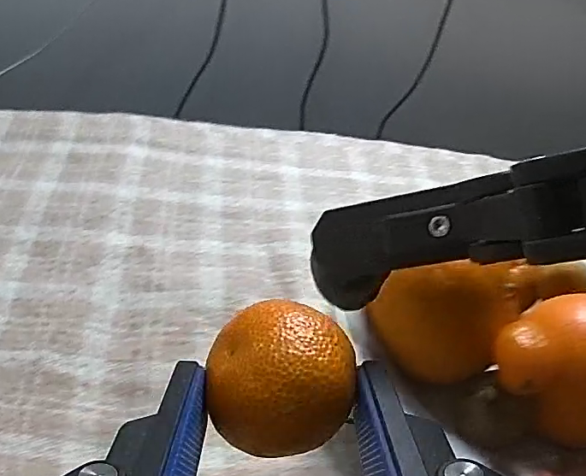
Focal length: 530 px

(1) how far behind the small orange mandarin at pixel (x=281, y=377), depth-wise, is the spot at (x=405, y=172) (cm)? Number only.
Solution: 26.1
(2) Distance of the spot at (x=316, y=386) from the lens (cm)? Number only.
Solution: 10.7
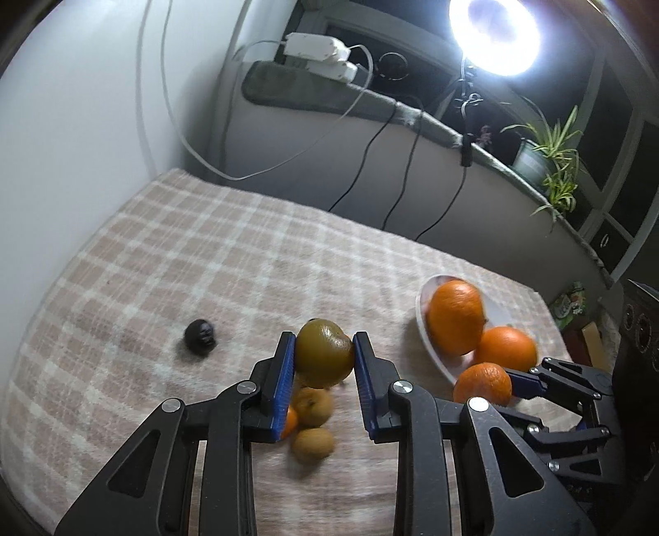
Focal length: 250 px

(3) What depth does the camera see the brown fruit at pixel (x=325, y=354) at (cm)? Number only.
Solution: 10.7
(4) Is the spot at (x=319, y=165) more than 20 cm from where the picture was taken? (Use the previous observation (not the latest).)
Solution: Yep
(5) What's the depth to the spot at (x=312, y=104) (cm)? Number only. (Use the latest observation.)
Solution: 37.5
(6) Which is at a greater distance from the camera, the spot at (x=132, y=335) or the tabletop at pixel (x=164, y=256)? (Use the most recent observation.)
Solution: tabletop at pixel (x=164, y=256)
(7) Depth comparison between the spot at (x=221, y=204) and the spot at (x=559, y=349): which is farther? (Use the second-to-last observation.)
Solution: spot at (x=221, y=204)
